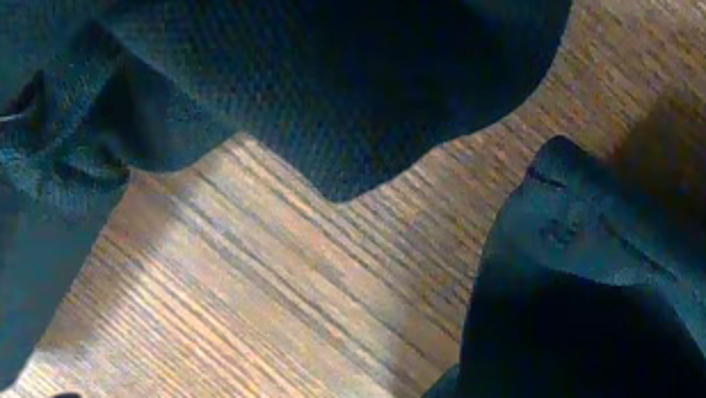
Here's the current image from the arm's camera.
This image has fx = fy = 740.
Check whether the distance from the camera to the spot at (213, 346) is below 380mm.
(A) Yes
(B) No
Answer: (A)
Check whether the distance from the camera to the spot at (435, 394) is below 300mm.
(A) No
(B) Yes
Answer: (B)
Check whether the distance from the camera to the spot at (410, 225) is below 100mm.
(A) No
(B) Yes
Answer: (A)
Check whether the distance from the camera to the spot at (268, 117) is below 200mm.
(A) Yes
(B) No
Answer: (A)
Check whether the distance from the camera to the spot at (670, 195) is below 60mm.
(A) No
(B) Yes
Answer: (A)
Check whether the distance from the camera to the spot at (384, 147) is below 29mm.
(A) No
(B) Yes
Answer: (A)
